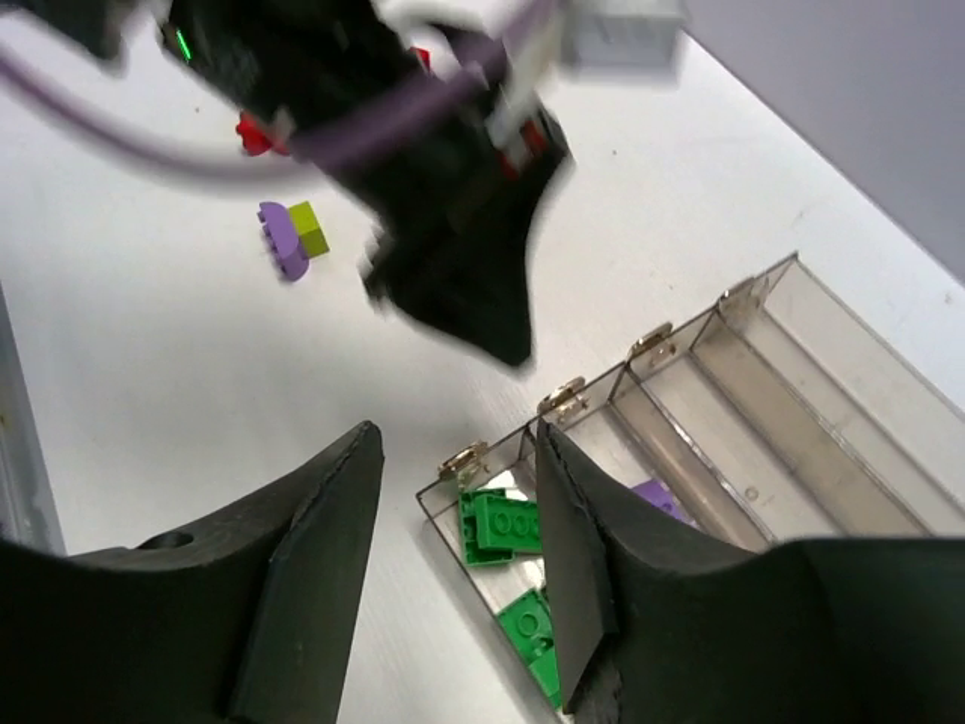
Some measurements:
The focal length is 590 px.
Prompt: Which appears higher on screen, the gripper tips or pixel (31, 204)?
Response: pixel (31, 204)

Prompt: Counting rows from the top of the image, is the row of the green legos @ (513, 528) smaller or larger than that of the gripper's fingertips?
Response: larger

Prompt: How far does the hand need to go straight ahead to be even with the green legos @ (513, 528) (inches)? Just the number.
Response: 2.9

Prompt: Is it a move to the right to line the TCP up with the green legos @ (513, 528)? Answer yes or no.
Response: yes

